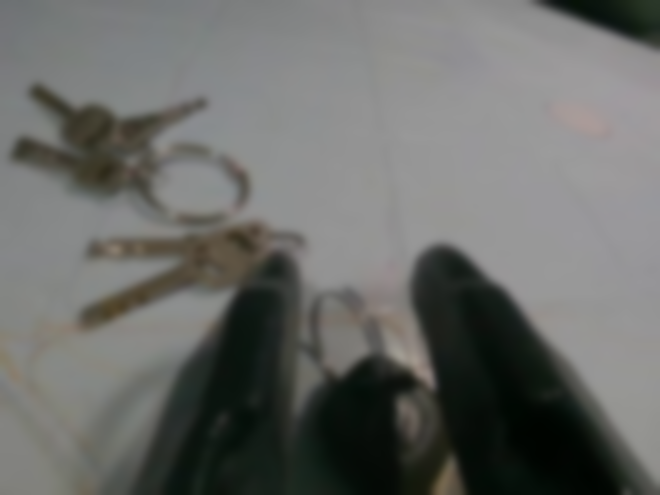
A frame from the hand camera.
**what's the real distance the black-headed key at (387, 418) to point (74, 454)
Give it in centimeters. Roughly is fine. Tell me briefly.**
Somewhere around 7 cm.

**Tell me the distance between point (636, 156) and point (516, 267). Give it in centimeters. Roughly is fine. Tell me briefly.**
About 19 cm apart.

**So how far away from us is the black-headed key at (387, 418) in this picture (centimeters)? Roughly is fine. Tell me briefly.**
10 cm.

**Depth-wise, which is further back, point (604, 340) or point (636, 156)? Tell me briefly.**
Point (636, 156).

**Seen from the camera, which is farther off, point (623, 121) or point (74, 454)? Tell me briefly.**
point (623, 121)

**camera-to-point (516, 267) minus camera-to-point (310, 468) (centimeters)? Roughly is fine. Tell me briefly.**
By about 7 cm.

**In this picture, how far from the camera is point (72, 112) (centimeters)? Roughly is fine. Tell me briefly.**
Its depth is about 17 cm.

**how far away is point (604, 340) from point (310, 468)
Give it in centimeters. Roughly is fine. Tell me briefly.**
My estimate is 13 cm.

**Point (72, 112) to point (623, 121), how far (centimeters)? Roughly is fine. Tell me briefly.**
approx 38 cm

